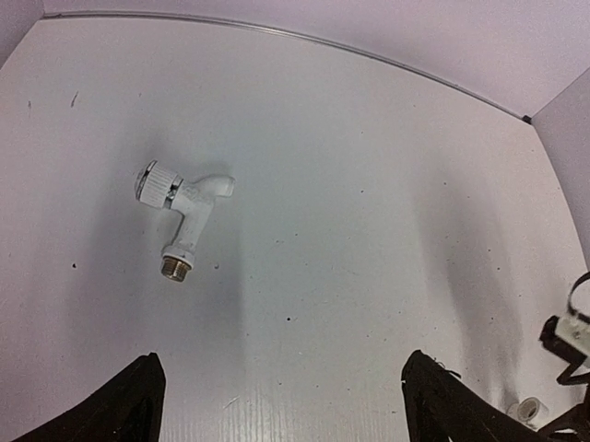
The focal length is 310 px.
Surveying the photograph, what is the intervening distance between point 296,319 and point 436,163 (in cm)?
30.5

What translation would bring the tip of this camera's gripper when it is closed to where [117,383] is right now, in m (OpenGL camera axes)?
(-0.047, 0.005, 0.024)

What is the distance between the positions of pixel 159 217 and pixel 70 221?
89 millimetres

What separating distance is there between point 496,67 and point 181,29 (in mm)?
636

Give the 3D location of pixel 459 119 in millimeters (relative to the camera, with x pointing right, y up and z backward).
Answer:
(313, 175, -494)

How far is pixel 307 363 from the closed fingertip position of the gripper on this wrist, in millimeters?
179

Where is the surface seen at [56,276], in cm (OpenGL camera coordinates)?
(-20.2, -5.4, -22.0)

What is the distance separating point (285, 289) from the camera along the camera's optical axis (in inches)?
10.94

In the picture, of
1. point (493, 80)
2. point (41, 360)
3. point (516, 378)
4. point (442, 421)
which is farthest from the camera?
point (493, 80)

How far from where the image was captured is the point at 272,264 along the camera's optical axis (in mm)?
284

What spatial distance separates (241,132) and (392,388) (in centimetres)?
31.2

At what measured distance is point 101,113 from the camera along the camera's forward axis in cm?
29.8

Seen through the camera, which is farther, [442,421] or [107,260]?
[107,260]

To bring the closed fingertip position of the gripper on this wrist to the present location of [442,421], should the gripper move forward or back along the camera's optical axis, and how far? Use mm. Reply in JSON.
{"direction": "back", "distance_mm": 24}

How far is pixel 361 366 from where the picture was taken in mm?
266

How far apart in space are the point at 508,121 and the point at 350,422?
695 millimetres

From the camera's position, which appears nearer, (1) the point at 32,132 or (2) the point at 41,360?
(2) the point at 41,360

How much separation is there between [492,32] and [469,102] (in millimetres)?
159

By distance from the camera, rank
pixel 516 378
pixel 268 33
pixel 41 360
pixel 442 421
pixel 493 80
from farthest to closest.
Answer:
pixel 493 80, pixel 268 33, pixel 516 378, pixel 41 360, pixel 442 421

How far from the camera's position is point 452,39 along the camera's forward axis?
484 millimetres

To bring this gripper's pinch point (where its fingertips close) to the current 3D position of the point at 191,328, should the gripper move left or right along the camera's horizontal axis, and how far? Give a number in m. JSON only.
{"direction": "left", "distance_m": 0.080}

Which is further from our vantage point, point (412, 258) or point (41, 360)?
point (412, 258)

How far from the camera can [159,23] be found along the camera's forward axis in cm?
38.7

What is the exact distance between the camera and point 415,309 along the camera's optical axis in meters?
0.31

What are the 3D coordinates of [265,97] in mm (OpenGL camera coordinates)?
(-27, 148, -373)

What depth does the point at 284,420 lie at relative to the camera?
22.7cm

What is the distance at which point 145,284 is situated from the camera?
24.4cm
